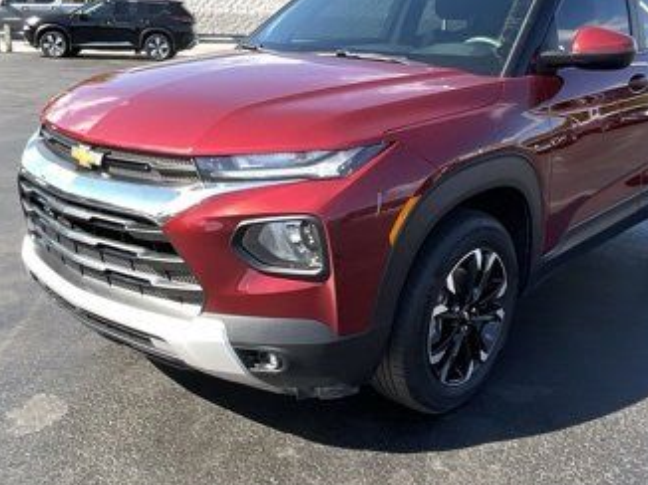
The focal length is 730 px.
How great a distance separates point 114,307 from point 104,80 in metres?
1.13

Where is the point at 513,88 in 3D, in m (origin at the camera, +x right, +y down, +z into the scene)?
(0.76, -0.62, 2.87)

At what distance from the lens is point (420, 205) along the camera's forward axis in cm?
245

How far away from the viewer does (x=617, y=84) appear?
3.51 meters

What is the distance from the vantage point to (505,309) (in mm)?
3086

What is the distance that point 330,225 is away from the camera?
2.23m

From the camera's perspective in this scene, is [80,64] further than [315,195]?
Yes

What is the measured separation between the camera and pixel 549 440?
2850mm

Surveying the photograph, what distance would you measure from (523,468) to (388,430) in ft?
1.79

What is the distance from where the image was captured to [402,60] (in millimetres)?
3098

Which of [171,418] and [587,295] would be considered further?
[587,295]

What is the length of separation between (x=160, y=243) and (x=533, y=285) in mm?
1721

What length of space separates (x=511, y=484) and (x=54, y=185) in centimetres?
194

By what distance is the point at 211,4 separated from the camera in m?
32.4

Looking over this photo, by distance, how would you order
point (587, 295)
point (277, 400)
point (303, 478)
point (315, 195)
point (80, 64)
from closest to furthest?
point (315, 195), point (303, 478), point (277, 400), point (587, 295), point (80, 64)

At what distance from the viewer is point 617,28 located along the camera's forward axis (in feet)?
12.1

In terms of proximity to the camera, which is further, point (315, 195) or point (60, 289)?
point (60, 289)

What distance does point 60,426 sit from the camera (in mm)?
2996

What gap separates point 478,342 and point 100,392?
1.62 m

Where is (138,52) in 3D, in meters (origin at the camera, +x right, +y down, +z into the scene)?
(-5.46, -5.63, 22.01)

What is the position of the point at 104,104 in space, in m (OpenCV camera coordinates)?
(-0.81, -0.51, 2.77)

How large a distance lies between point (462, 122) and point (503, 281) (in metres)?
0.76

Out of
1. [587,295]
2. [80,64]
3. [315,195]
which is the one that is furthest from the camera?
[80,64]
